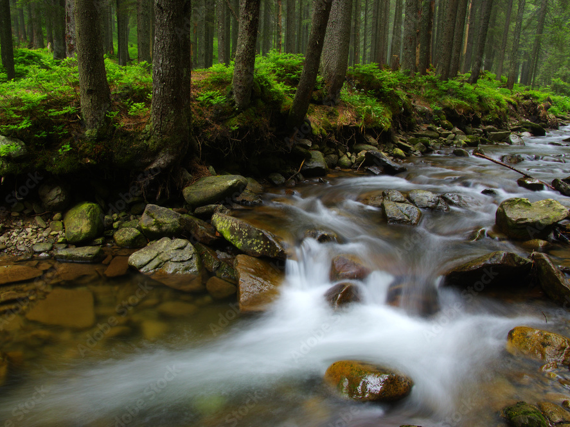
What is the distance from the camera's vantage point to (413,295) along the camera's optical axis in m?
5.19

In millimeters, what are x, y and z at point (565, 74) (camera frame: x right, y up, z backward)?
(32495, 16181, -39044)

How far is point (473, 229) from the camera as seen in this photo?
21.4 feet

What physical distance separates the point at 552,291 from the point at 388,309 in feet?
7.06

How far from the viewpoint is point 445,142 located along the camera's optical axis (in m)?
13.6

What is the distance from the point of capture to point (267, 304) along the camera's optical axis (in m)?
4.96

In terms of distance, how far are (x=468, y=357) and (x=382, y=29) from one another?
939 inches

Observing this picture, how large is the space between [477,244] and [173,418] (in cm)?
560

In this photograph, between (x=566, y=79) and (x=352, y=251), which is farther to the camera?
(x=566, y=79)

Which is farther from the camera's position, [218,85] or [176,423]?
[218,85]

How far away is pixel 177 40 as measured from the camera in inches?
222

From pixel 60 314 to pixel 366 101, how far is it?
420 inches

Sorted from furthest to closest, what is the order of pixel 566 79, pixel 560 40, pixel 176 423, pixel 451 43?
pixel 566 79, pixel 560 40, pixel 451 43, pixel 176 423

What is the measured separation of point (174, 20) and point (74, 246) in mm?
4287

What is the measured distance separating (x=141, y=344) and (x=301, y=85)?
6.70 metres

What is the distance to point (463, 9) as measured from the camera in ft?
54.9

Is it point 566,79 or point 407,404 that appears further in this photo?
point 566,79

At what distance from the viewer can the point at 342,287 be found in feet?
16.8

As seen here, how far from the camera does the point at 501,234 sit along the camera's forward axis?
20.4 feet

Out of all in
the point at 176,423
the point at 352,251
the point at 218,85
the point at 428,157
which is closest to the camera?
the point at 176,423

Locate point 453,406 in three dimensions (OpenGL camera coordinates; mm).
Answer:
(1703, -1960, -3380)

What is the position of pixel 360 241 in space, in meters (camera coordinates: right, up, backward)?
(1.44, -0.53, -6.38)

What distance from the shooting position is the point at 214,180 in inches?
272
